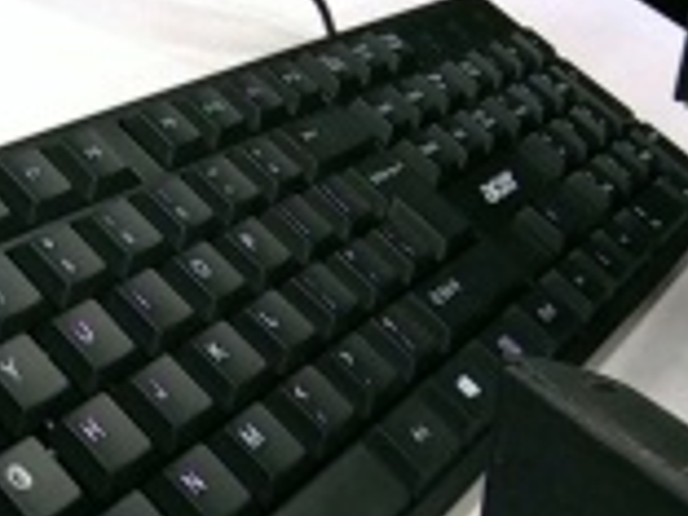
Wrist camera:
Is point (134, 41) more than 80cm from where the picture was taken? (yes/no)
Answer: No.
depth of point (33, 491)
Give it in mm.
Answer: 156mm.
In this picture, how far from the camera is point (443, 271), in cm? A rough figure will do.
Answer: 26cm.
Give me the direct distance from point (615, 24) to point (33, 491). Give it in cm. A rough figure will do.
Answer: 43cm.
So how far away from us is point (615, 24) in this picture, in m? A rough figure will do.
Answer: 0.52m.
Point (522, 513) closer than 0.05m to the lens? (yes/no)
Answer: No.
